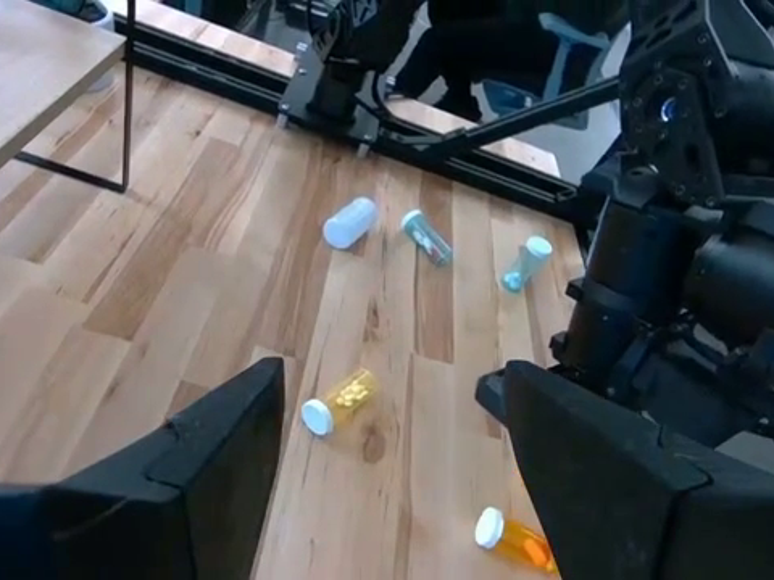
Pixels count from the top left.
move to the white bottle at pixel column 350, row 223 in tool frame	Left: 17 millimeters, down: 55 millimeters and forward: 416 millimeters
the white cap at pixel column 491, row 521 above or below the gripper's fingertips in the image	Below
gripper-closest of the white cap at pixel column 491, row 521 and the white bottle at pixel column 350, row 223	The white cap
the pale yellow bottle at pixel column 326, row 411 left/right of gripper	Left
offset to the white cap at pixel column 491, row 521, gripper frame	Right: 84 millimeters, down: 221 millimeters and forward: 195 millimeters
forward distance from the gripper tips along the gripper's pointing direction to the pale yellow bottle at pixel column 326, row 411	232 millimeters
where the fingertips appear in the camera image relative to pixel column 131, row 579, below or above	Above
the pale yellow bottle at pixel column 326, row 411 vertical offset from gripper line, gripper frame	Down: 155 millimeters
